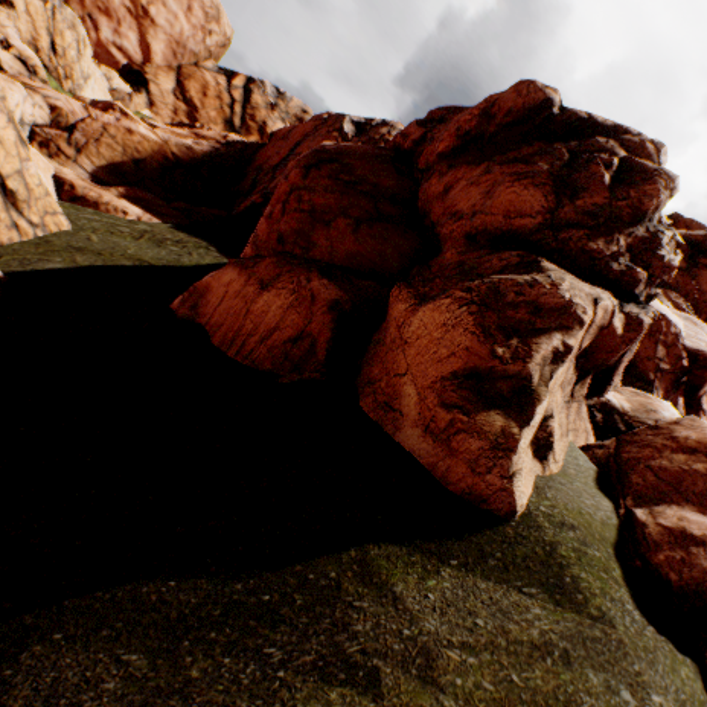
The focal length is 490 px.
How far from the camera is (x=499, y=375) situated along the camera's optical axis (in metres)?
6.52

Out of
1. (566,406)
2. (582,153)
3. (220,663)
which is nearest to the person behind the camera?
(220,663)

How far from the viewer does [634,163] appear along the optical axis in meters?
8.87

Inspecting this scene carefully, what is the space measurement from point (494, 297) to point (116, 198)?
25.7 metres

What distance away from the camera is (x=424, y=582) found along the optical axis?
14.7 ft

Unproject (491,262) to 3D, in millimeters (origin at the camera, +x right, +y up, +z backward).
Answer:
(2368, 1519, -8189)

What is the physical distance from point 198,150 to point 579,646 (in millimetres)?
36029

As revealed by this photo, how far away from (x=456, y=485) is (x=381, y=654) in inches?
105

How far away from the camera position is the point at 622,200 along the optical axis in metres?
8.47

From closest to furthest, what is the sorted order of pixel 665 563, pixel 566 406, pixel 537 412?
pixel 665 563 → pixel 537 412 → pixel 566 406

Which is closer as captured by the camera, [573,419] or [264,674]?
[264,674]

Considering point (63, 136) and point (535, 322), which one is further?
point (63, 136)

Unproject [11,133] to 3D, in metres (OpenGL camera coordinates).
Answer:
(-12.81, 8.27, -19.77)

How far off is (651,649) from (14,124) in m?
25.8

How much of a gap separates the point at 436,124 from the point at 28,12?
4129 centimetres

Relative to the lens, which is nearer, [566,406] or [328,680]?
[328,680]

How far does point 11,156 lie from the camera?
63.7 feet

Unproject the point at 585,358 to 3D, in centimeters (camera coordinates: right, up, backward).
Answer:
(435, -11, -881)

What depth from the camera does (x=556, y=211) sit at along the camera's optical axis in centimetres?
843

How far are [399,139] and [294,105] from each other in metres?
60.6

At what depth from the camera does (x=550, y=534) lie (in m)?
5.17

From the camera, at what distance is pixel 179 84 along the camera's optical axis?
55.5 m

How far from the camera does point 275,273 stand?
11.6m
